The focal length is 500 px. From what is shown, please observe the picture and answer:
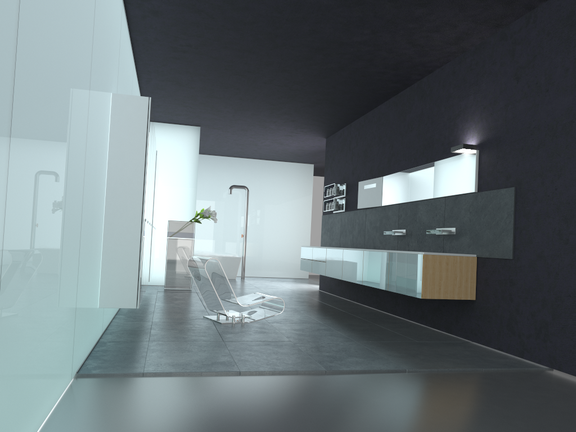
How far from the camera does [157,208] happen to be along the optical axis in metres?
11.0

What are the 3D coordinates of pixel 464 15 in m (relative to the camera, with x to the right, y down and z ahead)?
(2.00, -2.40, 5.65)

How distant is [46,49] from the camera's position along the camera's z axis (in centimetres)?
249

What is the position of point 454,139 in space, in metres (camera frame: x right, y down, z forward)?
(2.28, -1.20, 6.81)

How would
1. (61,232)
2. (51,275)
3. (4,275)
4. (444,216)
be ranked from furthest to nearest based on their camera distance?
(444,216) → (61,232) → (51,275) → (4,275)

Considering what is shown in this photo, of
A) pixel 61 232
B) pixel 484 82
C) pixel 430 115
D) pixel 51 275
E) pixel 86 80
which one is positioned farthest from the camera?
pixel 430 115

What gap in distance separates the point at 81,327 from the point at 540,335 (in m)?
4.38

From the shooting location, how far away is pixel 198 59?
7432 mm

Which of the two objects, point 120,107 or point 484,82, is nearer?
point 120,107

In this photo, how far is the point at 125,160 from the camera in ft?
17.0

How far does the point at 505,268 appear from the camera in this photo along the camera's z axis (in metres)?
5.64

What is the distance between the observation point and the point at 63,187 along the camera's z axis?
308cm

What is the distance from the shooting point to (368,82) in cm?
810

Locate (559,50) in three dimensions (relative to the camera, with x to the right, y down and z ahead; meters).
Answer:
(2.74, -1.78, 5.04)

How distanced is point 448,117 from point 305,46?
222cm

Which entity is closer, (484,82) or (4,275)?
(4,275)

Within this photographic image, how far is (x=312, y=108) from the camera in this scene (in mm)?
9819

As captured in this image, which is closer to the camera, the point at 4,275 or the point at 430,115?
the point at 4,275

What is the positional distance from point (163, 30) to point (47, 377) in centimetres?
491

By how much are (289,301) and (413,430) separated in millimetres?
6600

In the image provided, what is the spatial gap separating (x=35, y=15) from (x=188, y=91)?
6.99 metres

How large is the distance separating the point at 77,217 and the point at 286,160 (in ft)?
41.6

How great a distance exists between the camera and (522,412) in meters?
3.58
